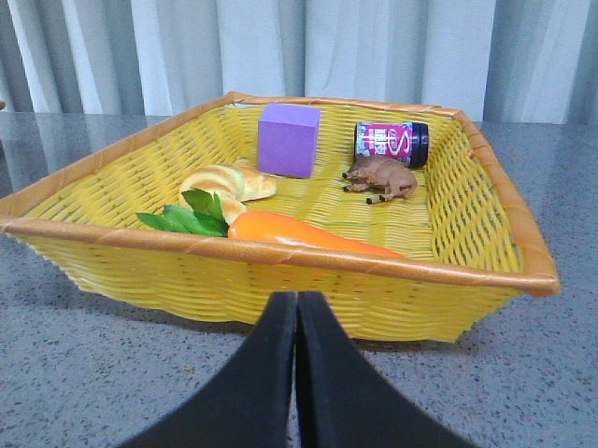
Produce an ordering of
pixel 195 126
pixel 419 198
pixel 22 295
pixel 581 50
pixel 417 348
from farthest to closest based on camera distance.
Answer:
pixel 581 50
pixel 195 126
pixel 419 198
pixel 22 295
pixel 417 348

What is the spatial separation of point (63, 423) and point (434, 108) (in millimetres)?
472

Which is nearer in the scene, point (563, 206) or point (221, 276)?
point (221, 276)

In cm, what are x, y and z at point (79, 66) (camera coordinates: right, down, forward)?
(-34.4, -23.4, 73.9)

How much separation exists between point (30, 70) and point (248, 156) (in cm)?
45.9

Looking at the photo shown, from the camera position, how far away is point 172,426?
2.37 inches

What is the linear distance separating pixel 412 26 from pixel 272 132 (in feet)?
1.181

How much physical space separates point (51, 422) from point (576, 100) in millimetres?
781

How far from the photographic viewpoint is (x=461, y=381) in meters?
0.244

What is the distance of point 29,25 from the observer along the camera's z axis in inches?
28.35

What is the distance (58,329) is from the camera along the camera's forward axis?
0.280 m

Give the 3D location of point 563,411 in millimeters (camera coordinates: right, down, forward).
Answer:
(131, 97, 226)

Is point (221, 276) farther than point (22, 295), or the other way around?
point (22, 295)

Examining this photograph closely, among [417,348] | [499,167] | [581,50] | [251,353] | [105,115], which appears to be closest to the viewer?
[251,353]

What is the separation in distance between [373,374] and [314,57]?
2.202 feet

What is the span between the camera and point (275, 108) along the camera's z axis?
1.624ft

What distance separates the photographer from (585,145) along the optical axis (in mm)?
609

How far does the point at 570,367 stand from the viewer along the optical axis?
251 millimetres

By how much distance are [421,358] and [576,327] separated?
10.3 cm

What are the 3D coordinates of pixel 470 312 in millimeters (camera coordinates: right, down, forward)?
(84, 47, 222)

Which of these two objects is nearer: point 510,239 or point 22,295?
point 510,239

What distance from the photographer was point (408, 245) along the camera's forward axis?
1.166 ft

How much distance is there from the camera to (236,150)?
0.537 m
